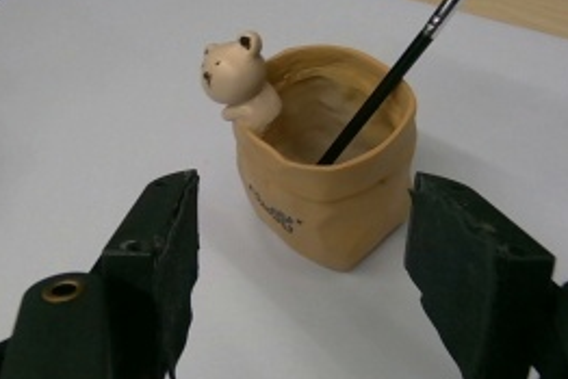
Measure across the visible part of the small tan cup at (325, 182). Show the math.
Actual span: about 9.9 cm
Edges: (325, 46), (325, 265)
Apparent span = 265 - 46 = 219 px
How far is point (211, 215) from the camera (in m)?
0.26
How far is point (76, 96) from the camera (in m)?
0.37
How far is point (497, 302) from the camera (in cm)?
7.0
